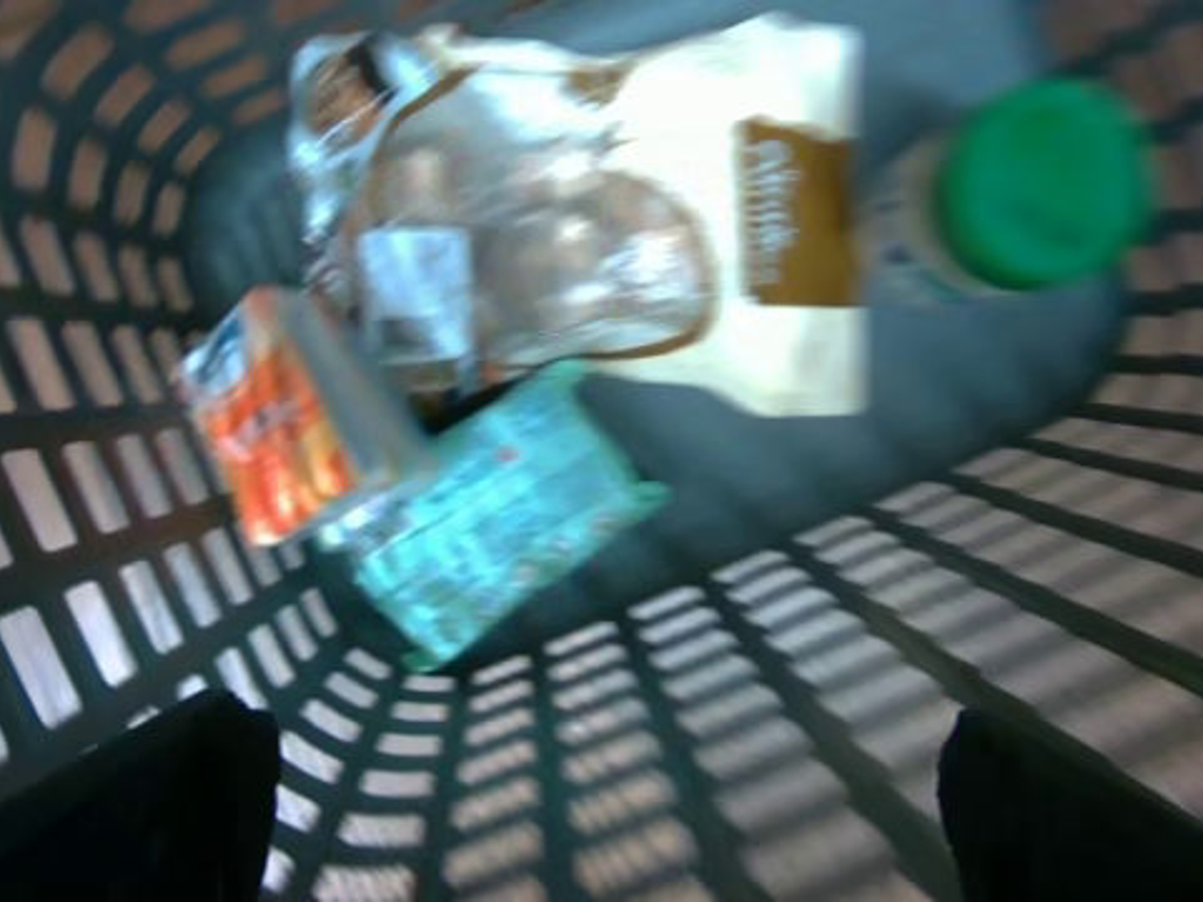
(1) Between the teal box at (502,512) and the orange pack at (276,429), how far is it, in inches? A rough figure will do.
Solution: approx. 4 in
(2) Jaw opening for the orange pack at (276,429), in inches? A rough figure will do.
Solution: approx. 2 in
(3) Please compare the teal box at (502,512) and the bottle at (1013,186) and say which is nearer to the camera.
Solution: the bottle
